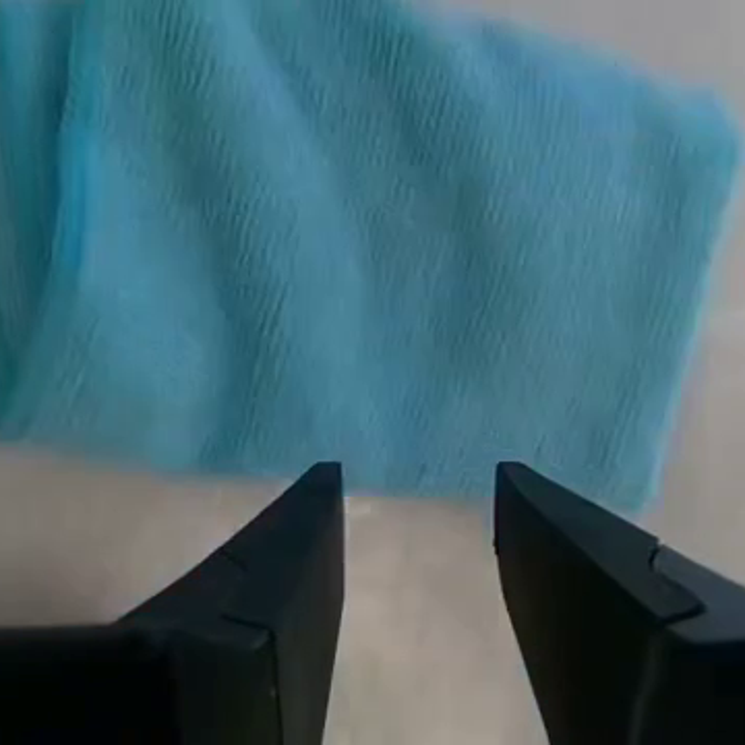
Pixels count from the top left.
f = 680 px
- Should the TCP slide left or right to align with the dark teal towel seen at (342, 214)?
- Left, that's it.
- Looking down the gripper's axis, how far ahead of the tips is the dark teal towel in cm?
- 4.4 cm forward.
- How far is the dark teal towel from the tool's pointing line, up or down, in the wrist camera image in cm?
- You need 3.8 cm up.
